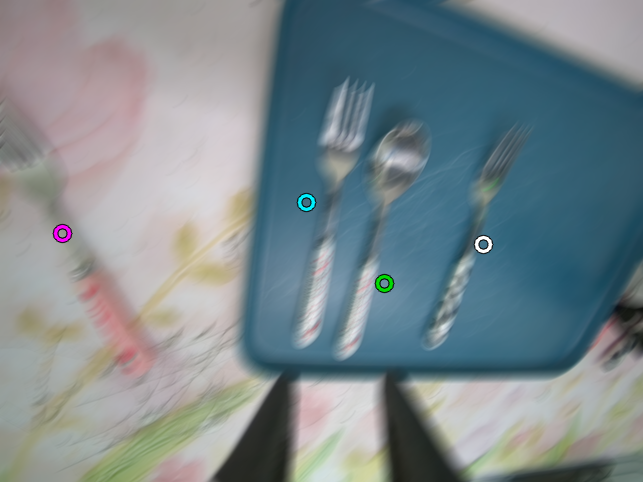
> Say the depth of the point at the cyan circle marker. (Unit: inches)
7.6 inches.
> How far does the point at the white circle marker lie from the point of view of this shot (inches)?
8.9 inches.
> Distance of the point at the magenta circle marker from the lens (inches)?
7.0 inches.
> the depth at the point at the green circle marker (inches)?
8.8 inches.
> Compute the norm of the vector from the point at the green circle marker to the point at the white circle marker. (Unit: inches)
3.7 inches.
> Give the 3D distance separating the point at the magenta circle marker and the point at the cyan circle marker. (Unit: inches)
6.0 inches.
